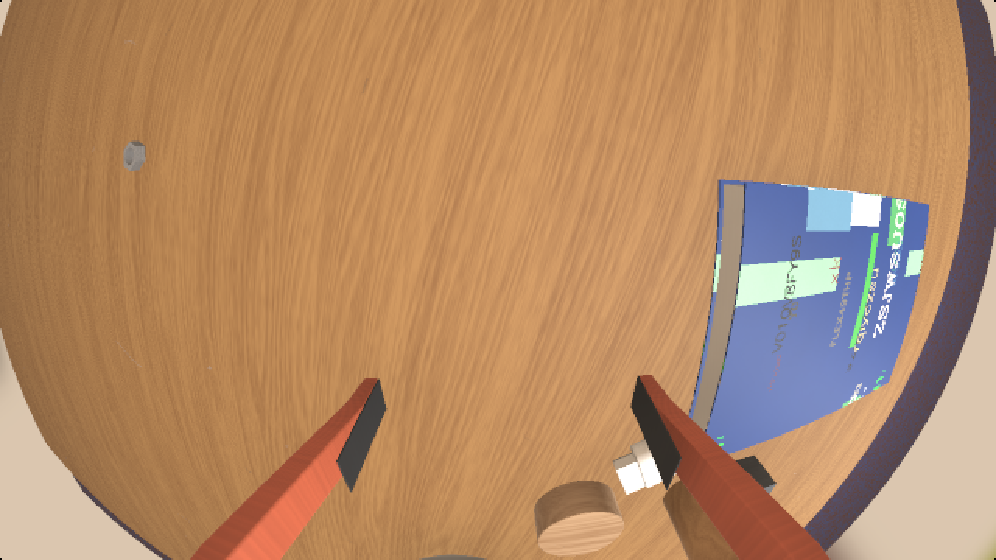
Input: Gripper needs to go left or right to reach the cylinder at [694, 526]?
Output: right
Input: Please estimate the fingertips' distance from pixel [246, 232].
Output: around 4.8 inches
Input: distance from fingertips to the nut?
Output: around 8.0 inches
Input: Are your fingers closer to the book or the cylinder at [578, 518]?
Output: the cylinder
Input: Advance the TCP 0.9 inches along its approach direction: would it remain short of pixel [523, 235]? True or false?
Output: false
